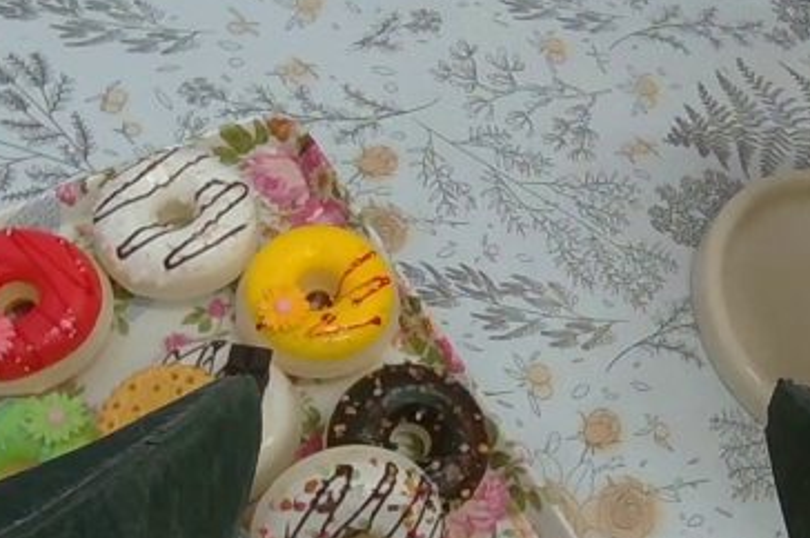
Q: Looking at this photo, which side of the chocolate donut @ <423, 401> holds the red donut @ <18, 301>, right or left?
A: left
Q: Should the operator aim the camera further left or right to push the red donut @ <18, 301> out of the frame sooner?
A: right
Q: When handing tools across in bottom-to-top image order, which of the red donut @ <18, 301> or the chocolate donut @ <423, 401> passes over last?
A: the red donut
